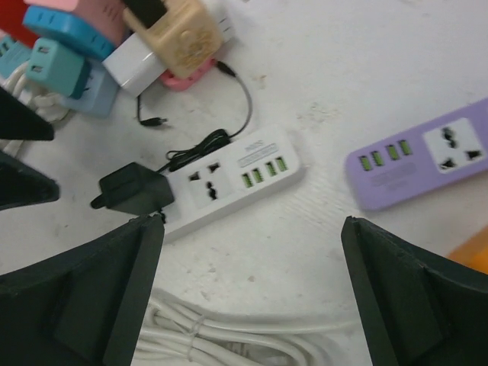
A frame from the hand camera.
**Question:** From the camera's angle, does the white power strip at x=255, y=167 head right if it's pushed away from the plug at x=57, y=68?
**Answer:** Yes.

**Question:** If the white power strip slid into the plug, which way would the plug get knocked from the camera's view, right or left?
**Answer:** Left.

